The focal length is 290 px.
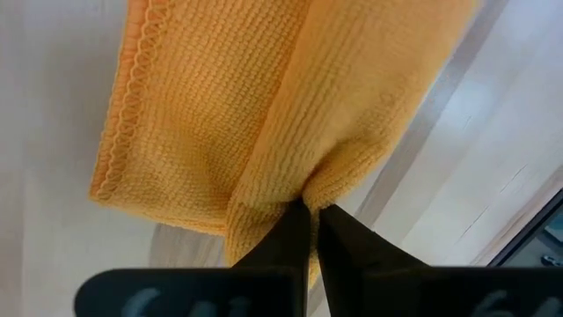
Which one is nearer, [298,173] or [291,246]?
[291,246]

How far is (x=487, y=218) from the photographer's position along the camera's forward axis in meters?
0.182

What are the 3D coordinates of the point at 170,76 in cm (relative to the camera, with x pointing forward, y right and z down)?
(8.3, -3.3, -2.5)

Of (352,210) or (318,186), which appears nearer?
(318,186)

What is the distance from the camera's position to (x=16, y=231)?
0.103 m

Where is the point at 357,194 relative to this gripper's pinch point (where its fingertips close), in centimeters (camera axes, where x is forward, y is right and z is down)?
(2.9, 2.6, -0.3)

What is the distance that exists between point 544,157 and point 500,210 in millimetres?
40

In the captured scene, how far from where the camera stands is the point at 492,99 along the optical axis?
12.8 centimetres

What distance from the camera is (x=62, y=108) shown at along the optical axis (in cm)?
8.5

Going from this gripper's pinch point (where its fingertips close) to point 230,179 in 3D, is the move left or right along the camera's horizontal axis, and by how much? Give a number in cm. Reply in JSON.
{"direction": "left", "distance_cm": 2.9}

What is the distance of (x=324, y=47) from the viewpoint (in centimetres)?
8.2

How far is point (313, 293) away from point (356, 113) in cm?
12.7

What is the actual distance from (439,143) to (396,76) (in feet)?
0.186

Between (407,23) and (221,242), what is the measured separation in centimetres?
11.3

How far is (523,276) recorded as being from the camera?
0.034 m

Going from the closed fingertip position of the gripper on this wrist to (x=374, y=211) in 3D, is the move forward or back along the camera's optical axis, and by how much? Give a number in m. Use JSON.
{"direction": "forward", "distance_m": 0.039}

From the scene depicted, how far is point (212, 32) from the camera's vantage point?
8.1cm

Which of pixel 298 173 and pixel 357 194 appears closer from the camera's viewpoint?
pixel 298 173

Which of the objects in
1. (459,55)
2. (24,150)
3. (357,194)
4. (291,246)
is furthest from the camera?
(357,194)

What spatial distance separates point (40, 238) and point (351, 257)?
116 millimetres

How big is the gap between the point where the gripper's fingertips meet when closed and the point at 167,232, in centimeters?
6.2

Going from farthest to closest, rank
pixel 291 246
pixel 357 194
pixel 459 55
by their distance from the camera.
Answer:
pixel 357 194, pixel 459 55, pixel 291 246

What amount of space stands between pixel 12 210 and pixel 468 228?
0.758 feet

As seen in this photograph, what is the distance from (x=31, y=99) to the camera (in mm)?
82

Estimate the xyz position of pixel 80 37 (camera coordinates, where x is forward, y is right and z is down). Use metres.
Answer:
(0.077, -0.056, -0.034)

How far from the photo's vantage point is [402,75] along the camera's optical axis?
96 millimetres

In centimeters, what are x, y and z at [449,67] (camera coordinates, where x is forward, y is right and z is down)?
(11.3, 6.6, -3.8)
